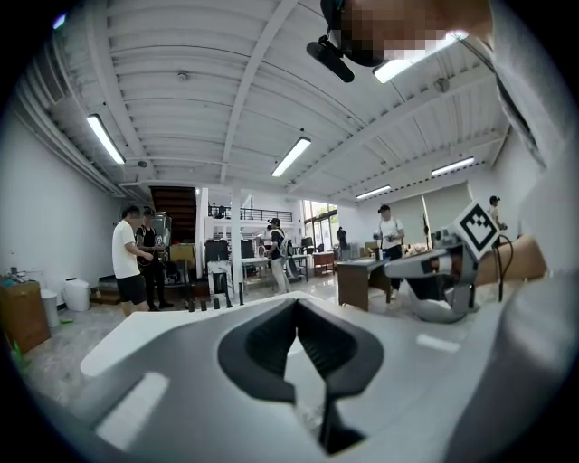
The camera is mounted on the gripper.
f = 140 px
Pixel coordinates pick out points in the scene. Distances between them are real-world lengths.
Calculate the distance from pixel x=187, y=158 to pixel x=405, y=306.
Between pixel x=187, y=158 and pixel x=405, y=306, the distance is 4.21 m.
Check if pixel x=255, y=178 is closer to camera than pixel x=187, y=158.
no
Could you figure out which of pixel x=405, y=306 and pixel x=193, y=181 is farther away?
Of pixel x=405, y=306 and pixel x=193, y=181, the camera is farther from pixel x=193, y=181.
